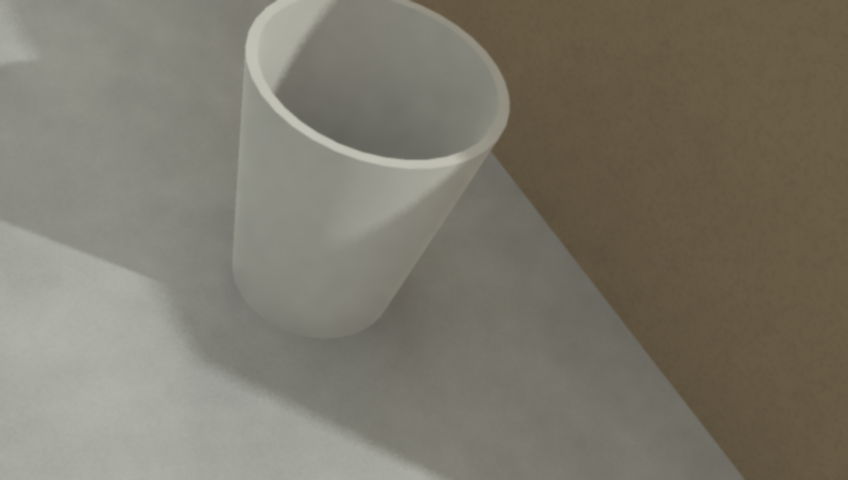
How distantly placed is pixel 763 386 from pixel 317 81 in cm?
15.8

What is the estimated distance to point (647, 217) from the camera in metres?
0.378

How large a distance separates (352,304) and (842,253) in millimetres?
134

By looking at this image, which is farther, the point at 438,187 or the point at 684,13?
the point at 684,13

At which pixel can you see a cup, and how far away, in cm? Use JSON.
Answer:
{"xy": [334, 198], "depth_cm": 30.4}

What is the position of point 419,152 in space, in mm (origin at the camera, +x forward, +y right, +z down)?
(359, -1, -26)

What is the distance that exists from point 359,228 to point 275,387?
58 millimetres

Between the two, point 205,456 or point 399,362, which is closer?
point 205,456

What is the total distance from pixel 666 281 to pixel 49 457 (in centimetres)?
19.0

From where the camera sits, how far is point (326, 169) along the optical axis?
29.7 cm

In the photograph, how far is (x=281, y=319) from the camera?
0.352 m

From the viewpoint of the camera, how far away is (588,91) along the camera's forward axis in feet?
1.273

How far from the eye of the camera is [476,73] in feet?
1.100

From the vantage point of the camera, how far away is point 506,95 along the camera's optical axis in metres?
0.325

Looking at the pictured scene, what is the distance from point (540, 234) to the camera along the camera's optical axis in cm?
41.6

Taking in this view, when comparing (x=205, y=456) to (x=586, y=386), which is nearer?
(x=205, y=456)

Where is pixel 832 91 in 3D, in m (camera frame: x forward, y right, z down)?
(0.311, 0.105, -0.038)

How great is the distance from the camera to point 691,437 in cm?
37.3
